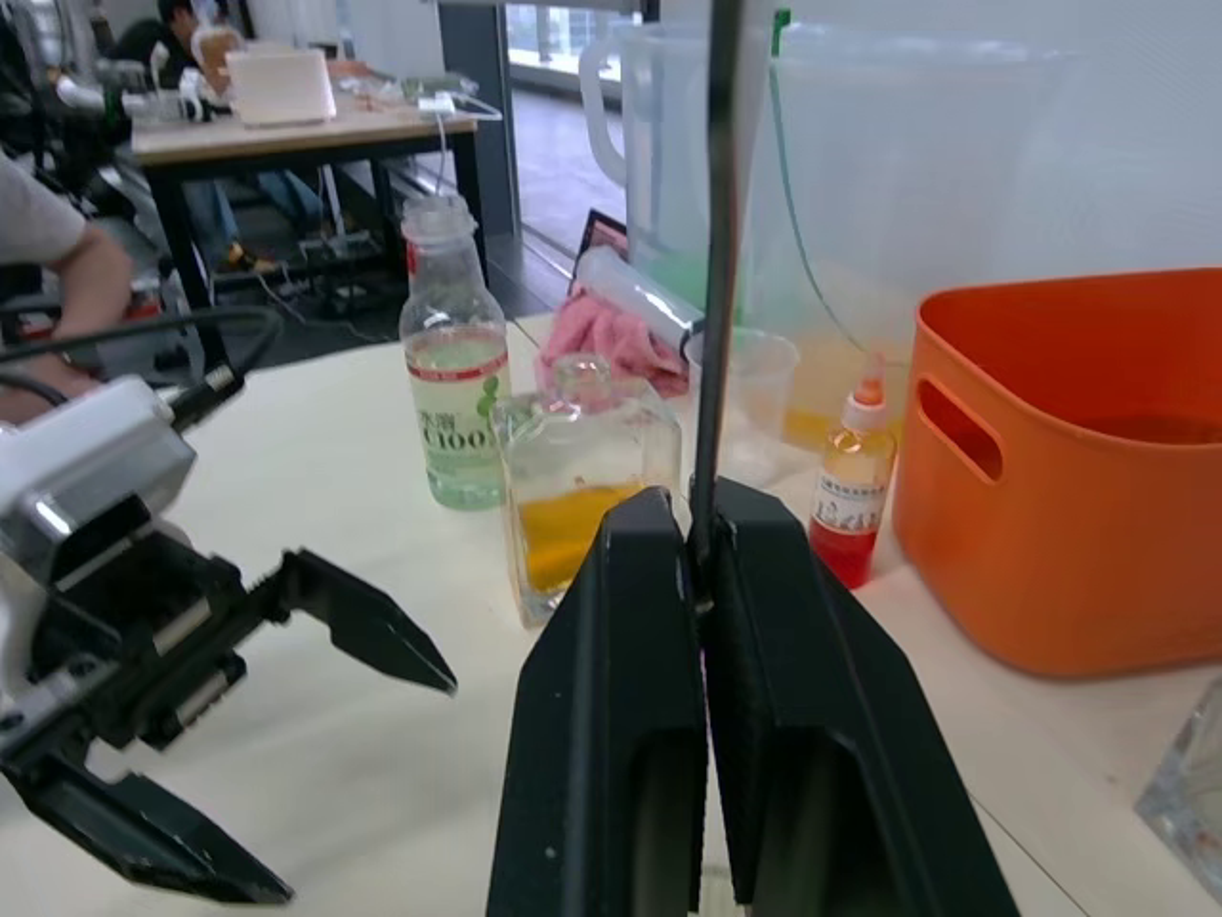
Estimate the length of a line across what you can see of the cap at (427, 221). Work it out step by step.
True span ≈ 4.0 cm
Edges: (401, 225), (471, 215)
Span in pixels = √((471 − 401)² + (225 − 215)²) = 71 px
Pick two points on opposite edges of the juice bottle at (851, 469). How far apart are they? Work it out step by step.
True span ≈ 3.8 cm
Edges: (820, 463), (891, 477)
Span in pixels = √((891 − 820)² + (477 − 463)²) = 72 px
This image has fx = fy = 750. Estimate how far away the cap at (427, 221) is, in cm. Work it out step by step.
Distance from the camera = focal length × true span ÷ span in pixels = 750 × 4.0 ÷ 71 = 42.3 cm
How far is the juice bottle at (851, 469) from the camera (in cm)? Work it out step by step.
Distance from the camera = focal length × true span ÷ span in pixels = 750 × 3.8 ÷ 72 = 39.6 cm
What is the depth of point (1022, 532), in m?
0.347
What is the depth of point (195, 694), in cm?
24.2
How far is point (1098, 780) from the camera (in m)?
0.335
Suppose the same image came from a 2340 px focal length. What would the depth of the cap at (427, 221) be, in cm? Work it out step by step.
Distance from the camera = focal length × true span ÷ span in pixels = 2340 × 4.0 ÷ 71 = 131.8 cm
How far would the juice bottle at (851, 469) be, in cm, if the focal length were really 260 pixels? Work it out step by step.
Distance from the camera = focal length × true span ÷ span in pixels = 260 × 3.8 ÷ 72 = 13.7 cm
